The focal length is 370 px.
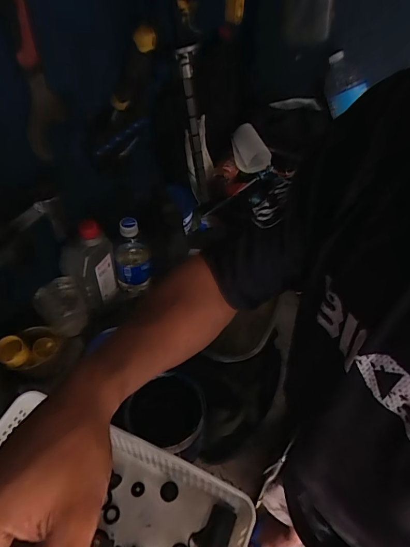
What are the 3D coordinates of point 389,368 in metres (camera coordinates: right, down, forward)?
(0.126, 0.064, 0.253)

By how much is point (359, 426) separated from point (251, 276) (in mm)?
163

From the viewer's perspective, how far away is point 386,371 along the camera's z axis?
0.256 metres

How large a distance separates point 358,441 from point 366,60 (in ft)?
2.717

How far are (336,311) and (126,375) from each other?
172 millimetres

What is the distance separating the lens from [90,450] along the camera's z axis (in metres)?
0.219

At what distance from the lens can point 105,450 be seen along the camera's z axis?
0.227 metres

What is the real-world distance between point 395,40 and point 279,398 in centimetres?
79.5

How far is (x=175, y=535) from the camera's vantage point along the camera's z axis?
454 millimetres

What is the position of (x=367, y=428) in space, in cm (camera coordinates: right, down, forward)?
(13.0, 12.4, 29.7)

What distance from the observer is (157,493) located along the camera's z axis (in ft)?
1.567

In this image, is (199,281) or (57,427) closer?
(57,427)

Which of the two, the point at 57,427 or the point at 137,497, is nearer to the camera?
the point at 57,427

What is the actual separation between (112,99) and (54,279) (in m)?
0.290

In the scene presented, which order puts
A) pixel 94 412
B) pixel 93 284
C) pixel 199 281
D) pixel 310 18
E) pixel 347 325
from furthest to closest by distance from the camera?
1. pixel 93 284
2. pixel 310 18
3. pixel 199 281
4. pixel 347 325
5. pixel 94 412

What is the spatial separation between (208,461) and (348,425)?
0.936 feet

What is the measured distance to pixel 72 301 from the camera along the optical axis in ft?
2.152

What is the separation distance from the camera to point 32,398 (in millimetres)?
482

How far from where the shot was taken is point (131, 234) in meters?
0.613

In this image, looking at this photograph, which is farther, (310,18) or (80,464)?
(310,18)

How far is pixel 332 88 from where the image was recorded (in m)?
0.834

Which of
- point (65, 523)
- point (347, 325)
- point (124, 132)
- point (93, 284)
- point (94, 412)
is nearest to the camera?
point (65, 523)

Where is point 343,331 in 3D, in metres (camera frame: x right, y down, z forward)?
(0.110, 0.046, 0.293)
